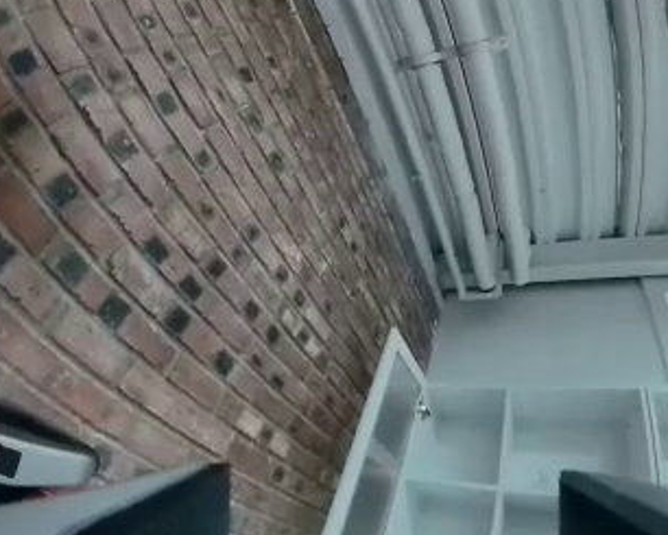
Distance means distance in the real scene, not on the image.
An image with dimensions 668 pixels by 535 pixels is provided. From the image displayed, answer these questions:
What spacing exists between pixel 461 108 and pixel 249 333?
4.033ft

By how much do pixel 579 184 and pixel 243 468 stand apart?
5.492 ft

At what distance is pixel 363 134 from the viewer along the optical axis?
3.674ft

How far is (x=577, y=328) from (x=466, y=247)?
0.72 meters

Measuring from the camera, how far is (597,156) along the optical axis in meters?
1.15

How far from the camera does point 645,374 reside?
891mm

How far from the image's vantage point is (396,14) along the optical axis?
2.831 ft

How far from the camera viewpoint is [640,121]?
959mm

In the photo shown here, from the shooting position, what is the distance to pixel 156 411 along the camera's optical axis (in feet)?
1.53

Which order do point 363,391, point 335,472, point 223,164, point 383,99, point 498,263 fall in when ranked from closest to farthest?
point 223,164 → point 335,472 → point 363,391 → point 383,99 → point 498,263

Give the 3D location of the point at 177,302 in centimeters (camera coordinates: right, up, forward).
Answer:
(-25.7, -5.2, 53.1)

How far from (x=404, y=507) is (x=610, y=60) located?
5.762 feet

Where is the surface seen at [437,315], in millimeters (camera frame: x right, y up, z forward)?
(516, -237, 1582)

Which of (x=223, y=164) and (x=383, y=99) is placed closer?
(x=223, y=164)

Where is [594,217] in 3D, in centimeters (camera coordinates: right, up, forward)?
(126.0, 28.9, 131.7)

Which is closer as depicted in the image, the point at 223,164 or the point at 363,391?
the point at 223,164

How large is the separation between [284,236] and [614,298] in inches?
59.50

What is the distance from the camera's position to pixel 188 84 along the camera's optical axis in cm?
57.7

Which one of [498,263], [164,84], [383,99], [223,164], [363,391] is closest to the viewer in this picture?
[164,84]

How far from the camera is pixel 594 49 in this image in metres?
0.92

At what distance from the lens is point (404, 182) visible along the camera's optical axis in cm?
138.9

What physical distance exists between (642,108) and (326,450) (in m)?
1.70
